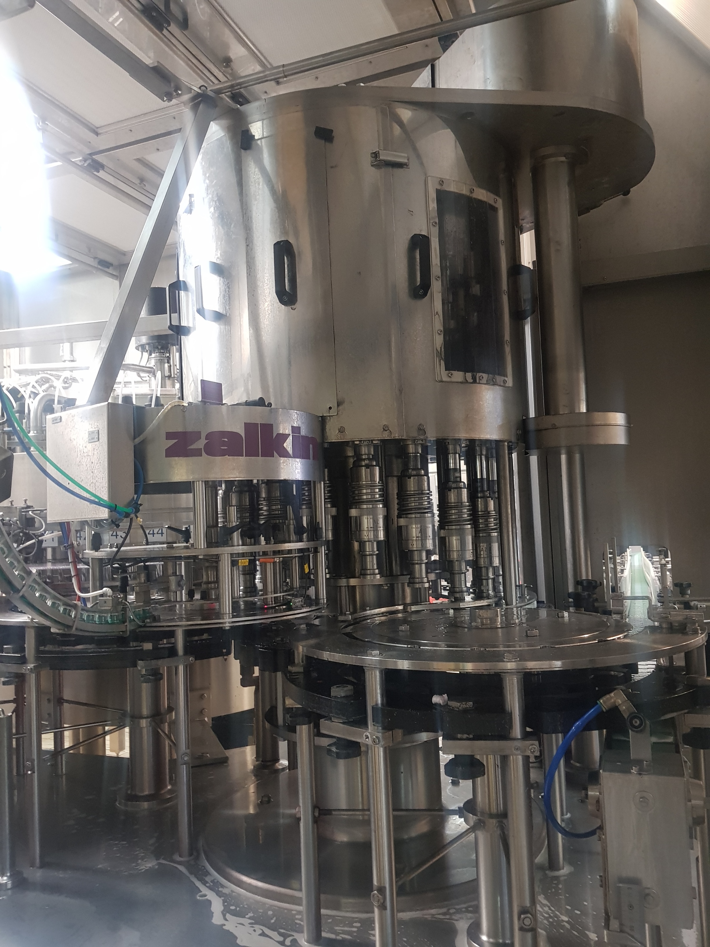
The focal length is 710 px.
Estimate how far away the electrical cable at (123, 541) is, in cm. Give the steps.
Opposite edges: (132, 517), (110, 565)
True size ≈ 11.7 cm
Size in the image = √((132 - 110)² + (565 - 517)²) = 53 px
Depth = focal length · true size / size in the image = 710 · 11.7 / 53 = 156.7 cm
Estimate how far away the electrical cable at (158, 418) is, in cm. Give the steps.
Opposite edges: (133, 443), (187, 401)
True size ≈ 15.8 cm
Size in the image = √((187 - 133)² + (443 - 401)²) = 68 px
Depth = focal length · true size / size in the image = 710 · 15.8 / 68 = 165.0 cm
